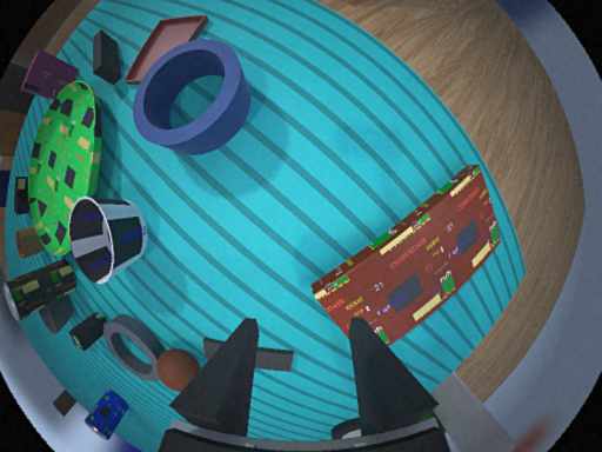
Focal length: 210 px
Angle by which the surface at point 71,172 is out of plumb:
90°
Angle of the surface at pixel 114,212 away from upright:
6°
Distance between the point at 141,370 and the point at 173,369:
0.117 m
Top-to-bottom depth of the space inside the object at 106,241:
0.057 m
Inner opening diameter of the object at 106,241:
0.079 m
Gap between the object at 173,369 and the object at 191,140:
0.214 m
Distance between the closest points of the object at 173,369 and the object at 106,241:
0.106 m
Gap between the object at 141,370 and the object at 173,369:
0.006 m
